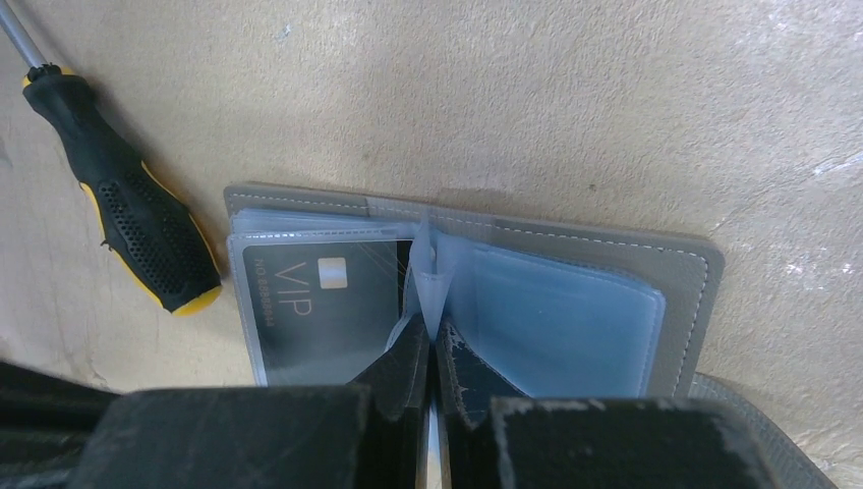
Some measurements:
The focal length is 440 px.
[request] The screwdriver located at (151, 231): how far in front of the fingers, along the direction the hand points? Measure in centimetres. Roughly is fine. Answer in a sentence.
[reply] Projected onto the approach axis, the distance from the fingertips to the screwdriver located at (151, 231) comes to 3 cm.
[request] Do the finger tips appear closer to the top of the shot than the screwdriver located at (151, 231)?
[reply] No.
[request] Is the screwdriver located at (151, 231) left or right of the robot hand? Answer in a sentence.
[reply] In the photo, the screwdriver located at (151, 231) is found to the left of the gripper.
